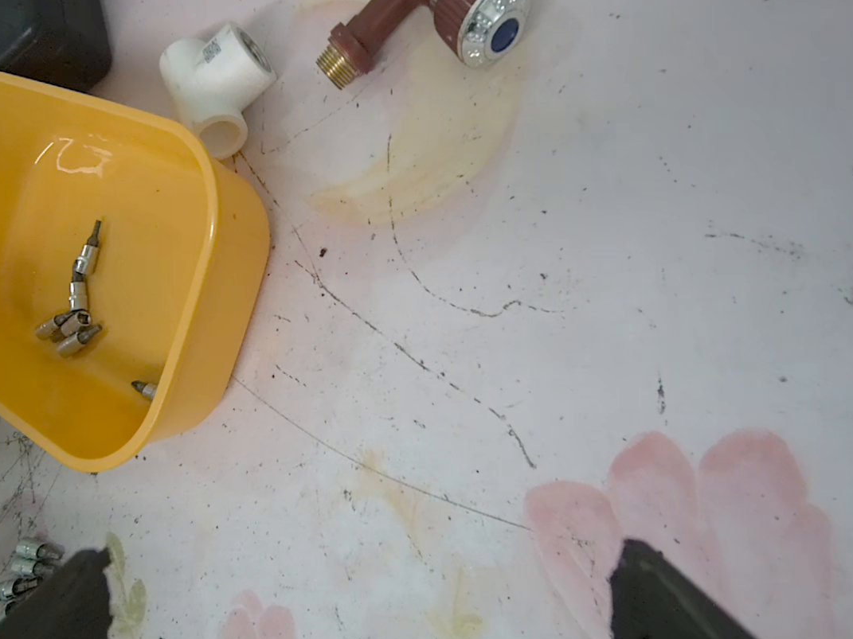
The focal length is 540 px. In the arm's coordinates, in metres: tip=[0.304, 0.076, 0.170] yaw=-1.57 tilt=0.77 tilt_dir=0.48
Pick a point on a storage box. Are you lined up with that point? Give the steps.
Storage box: at (237, 282)
Going straight down, the gripper lands at: (505, 462)
Gap right in the image ≈ -0.120 m
Gap up in the image ≈ 0.078 m
Image right, in the arm's axes = (cos(yaw), sin(yaw)) = (cos(-1.57), sin(-1.57)) = (0.001, -1.000)
Image up, in the arm's axes = (-sin(yaw), cos(yaw)) = (1.000, 0.001)
Move = gap right × image right + gap up × image up = -0.120 × (0.001, -1.000) + 0.078 × (1.000, 0.001) = (0.078, 0.120) m
New position = tip + move = (0.304, 0.076) + (0.078, 0.120) = (0.382, 0.196) m
Distance to move = √(0.078² + 0.120²) = 0.143 m
Lined up (within 0.02 m)? 0.143 ≥ 0.02, so no
